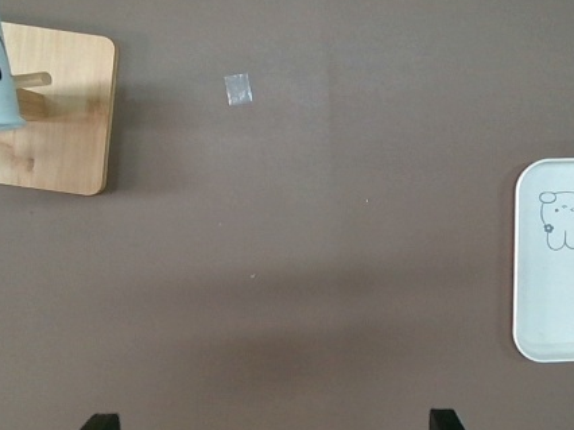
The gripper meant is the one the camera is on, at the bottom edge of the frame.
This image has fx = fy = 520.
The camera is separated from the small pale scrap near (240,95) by 21 inches.
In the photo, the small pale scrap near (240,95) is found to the left of the gripper.
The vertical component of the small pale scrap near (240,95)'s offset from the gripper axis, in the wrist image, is 6 inches up.
